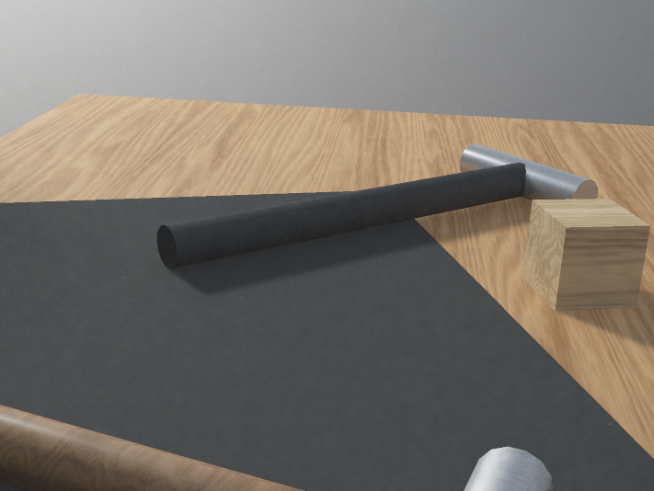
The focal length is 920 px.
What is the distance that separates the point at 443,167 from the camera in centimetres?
73.5

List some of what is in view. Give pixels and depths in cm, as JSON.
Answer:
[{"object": "cube", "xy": [585, 254], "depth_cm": 46.7}, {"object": "hammer", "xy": [369, 208], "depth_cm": 56.7}]

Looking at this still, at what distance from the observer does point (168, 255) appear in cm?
50.4

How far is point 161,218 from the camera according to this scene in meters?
0.59

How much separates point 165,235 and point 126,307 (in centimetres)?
5.8

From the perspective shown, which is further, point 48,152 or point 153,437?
point 48,152

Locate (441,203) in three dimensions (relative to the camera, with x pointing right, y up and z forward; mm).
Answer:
(76, 28, 602)

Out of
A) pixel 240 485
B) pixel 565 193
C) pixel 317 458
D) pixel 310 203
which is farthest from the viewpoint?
pixel 565 193

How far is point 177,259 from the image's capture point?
49.7cm

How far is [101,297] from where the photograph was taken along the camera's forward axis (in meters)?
0.47

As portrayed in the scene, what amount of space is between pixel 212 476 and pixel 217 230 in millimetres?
241

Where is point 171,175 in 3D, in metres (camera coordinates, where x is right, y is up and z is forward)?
(-0.116, 0.053, 0.686)

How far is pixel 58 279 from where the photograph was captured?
1.608ft

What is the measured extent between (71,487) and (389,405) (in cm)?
13.7

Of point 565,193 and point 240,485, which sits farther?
point 565,193

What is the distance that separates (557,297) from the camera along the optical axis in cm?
47.4

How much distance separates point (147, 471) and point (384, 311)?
0.661 feet

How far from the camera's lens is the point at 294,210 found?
540 millimetres
